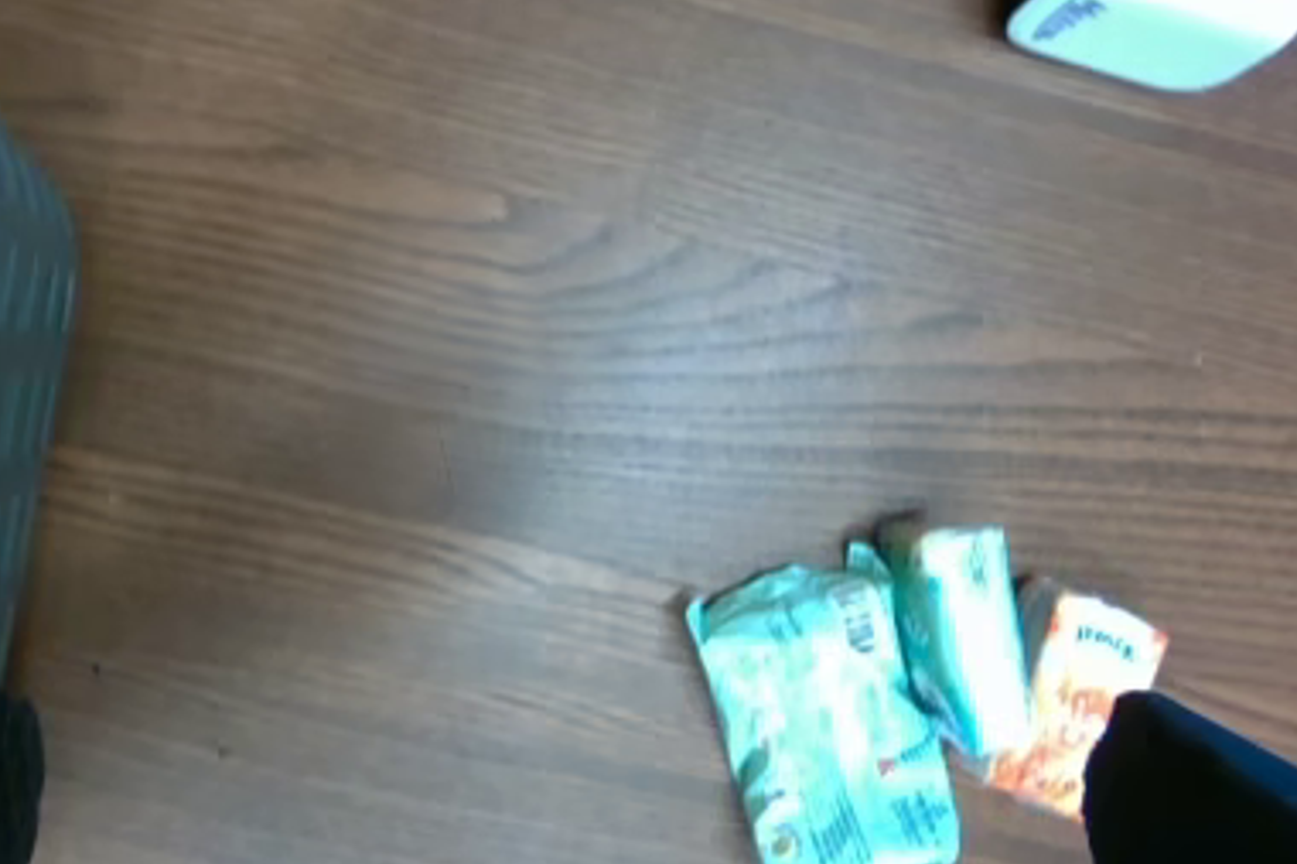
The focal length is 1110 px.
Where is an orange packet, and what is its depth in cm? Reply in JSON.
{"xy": [1097, 650], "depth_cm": 39.5}
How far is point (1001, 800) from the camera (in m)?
0.42
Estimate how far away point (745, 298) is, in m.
0.42
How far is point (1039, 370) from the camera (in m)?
0.43
